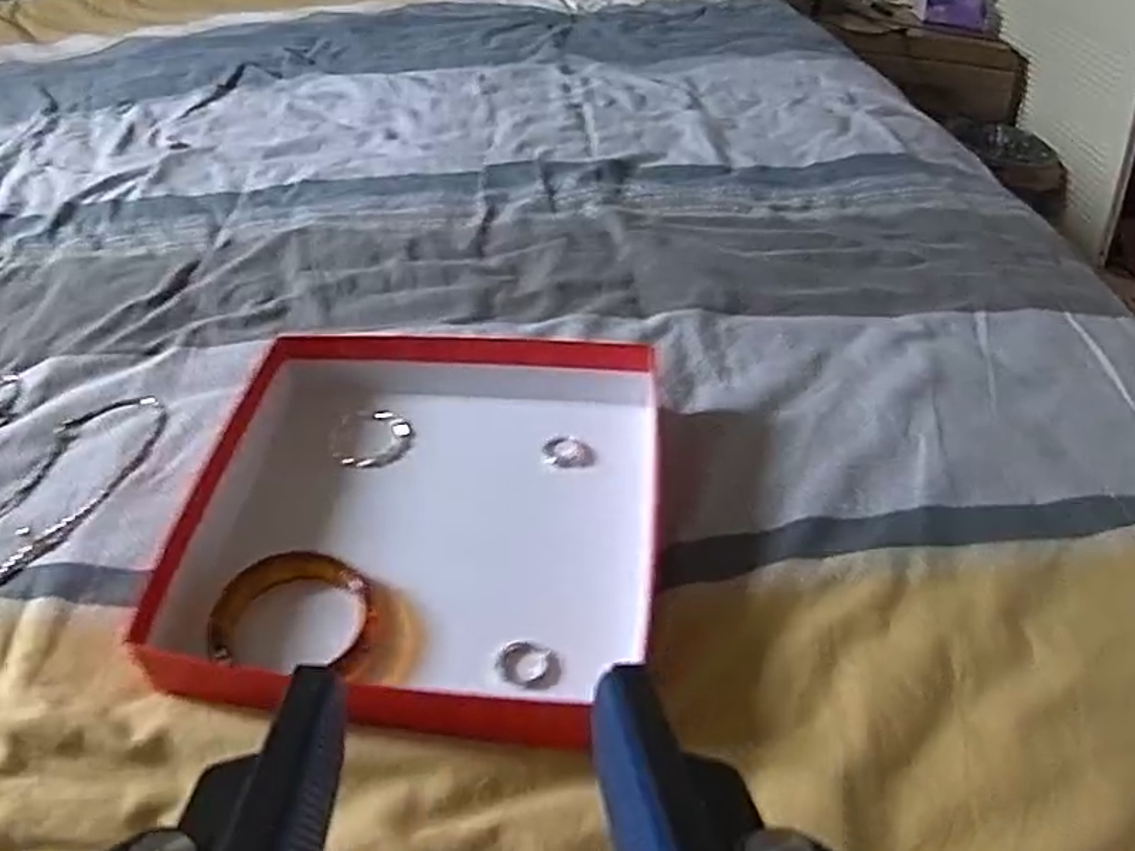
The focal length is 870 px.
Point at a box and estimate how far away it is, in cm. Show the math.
Location: (478, 538)
Opposite edges: (181, 510), (655, 550)
Span in the image = √((655 − 181)² + (550 − 510)²) = 476 px
Real span ≈ 21.7 cm
Distance = focal length × real span / span in the image = 870 × 21.7 / 476 = 39.7 cm
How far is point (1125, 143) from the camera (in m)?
1.121
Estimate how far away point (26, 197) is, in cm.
77.3
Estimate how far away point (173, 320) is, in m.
0.568
